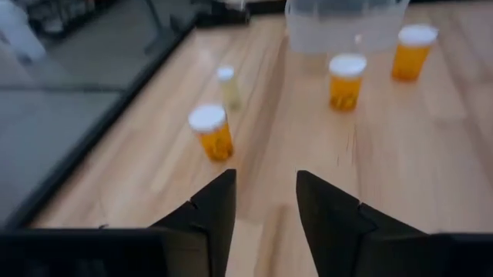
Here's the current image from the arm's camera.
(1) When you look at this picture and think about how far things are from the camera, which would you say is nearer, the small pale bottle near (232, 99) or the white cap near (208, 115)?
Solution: The white cap.
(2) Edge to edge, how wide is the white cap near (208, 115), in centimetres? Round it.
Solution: 4 centimetres.
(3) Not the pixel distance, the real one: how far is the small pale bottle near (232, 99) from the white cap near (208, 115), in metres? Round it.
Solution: 0.11 metres.
